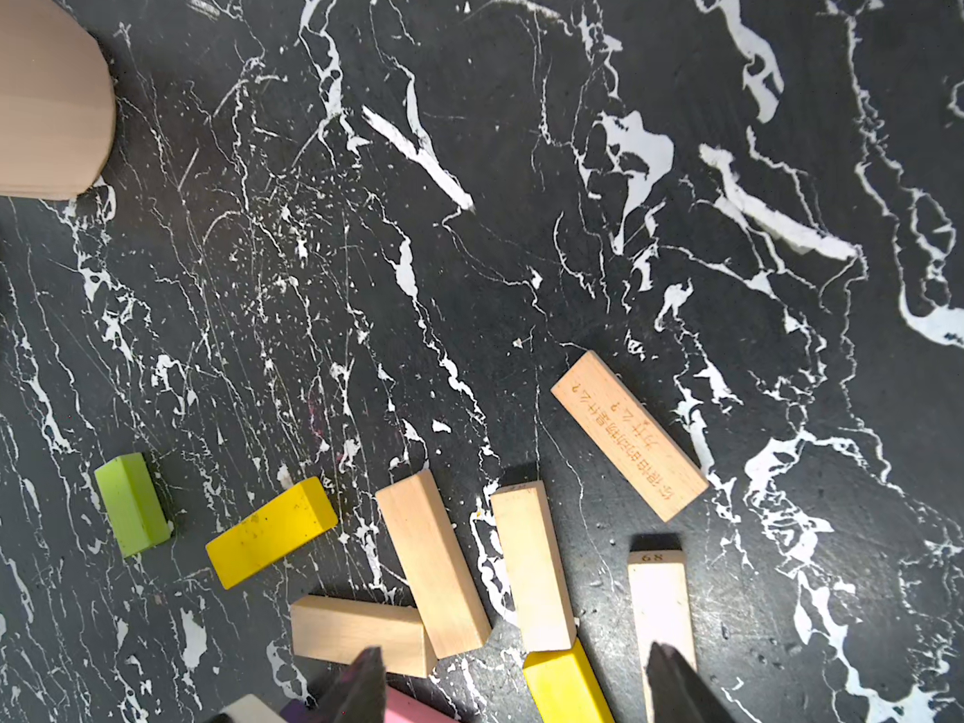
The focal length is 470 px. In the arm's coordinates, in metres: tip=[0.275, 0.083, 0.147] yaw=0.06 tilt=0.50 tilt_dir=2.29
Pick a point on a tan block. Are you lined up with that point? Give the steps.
Tan block: pixel (667, 479)
Where the gripper would land: (615, 495)
Offset right in the image ≈ 0.025 m
Offset up in the image ≈ 0.013 m
Image right, in the arm's axes = (cos(yaw), sin(yaw)) = (cos(0.06), sin(0.06)) = (0.998, 0.060)
Image up, in the arm's axes = (-sin(yaw), cos(yaw)) = (-0.060, 0.998)
Move = offset right · image right + offset up · image up = 0.025 · (0.998, 0.060) + 0.013 · (-0.060, 0.998) = (0.024, 0.014) m
Target = tip + move = (0.275, 0.083) + (0.024, 0.014) = (0.299, 0.097) m
Length of the move = √(0.024² + 0.014²) = 0.028 m
Lined up (within 0.02 m)? 0.028 ≥ 0.02, so no
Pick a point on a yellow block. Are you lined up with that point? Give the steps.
Yellow block: pixel (561, 681)
Where the gripper would land: (615, 495)
Offset right in the image ≈ -0.022 m
Offset up in the image ≈ -0.085 m
Image right, in the arm's axes = (cos(yaw), sin(yaw)) = (cos(0.06), sin(0.06)) = (0.998, 0.060)
Image up, in the arm's axes = (-sin(yaw), cos(yaw)) = (-0.060, 0.998)
Move = offset right · image right + offset up · image up = -0.022 · (0.998, 0.060) + (-0.085) · (-0.060, 0.998) = (-0.017, -0.086) m
Target = tip + move = (0.275, 0.083) + (-0.017, -0.086) = (0.258, -0.003) m
Length of the move = √((-0.017)² + (-0.086)²) = 0.088 m
Lined up (within 0.02 m)? 0.088 ≥ 0.02, so no
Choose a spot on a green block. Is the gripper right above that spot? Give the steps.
Green block: pixel (141, 528)
Where the gripper would land: (615, 495)
Offset right in the image ≈ -0.308 m
Offset up in the image ≈ -0.043 m
Image right, in the arm's axes = (cos(yaw), sin(yaw)) = (cos(0.06), sin(0.06)) = (0.998, 0.060)
Image up, in the arm's axes = (-sin(yaw), cos(yaw)) = (-0.060, 0.998)
Move = offset right · image right + offset up · image up = -0.308 · (0.998, 0.060) + (-0.043) · (-0.060, 0.998) = (-0.305, -0.061) m
Target = tip + move = (0.275, 0.083) + (-0.305, -0.061) = (-0.030, 0.022) m
Length of the move = √((-0.305)² + (-0.061)²) = 0.311 m
Lined up (within 0.02 m)? 0.311 ≥ 0.02, so no
